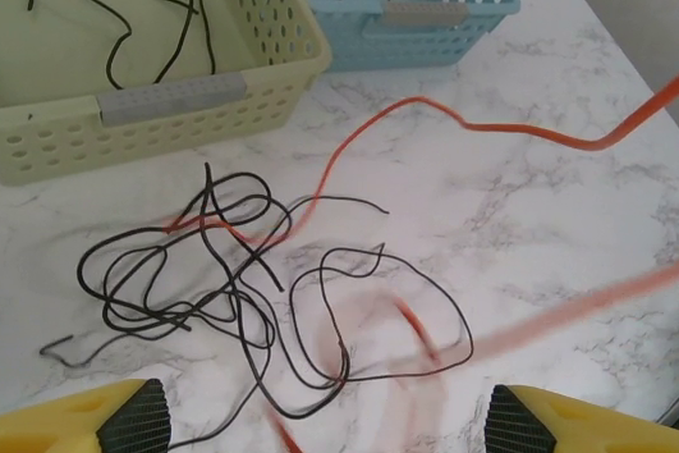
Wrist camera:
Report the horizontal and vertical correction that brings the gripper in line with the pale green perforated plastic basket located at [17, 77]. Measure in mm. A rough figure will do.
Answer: Left 206 millimeters; up 17 millimeters.
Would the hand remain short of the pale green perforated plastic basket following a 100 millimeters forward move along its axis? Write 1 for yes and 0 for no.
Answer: 1
